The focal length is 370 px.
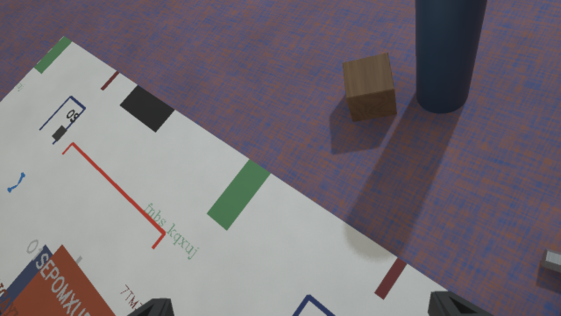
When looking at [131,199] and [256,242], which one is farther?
[131,199]

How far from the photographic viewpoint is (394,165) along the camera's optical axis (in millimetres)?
203

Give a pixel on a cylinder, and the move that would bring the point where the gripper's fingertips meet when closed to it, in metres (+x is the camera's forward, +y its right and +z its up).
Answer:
(446, 51), offset (0.052, 0.068, 0.092)

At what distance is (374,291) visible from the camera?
0.580ft

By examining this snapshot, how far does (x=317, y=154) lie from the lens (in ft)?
0.73

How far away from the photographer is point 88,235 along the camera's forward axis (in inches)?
9.82

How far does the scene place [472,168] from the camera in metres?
0.19

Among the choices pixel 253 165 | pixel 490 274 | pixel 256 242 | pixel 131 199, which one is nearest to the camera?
pixel 490 274

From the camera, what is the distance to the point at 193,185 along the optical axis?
9.41 inches

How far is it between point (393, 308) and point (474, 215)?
0.198ft

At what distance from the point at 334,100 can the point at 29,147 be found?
0.26 metres

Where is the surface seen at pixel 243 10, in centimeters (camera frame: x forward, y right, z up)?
(30.2, -3.1, 12.2)

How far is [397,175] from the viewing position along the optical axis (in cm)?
20.0

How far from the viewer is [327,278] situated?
18.7 cm

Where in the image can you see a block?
[369,88]

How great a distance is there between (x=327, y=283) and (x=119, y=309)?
4.98 inches

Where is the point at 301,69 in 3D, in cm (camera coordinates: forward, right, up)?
(25.5, 1.4, 6.1)

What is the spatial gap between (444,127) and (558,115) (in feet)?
0.18

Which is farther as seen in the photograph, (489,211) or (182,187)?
(182,187)
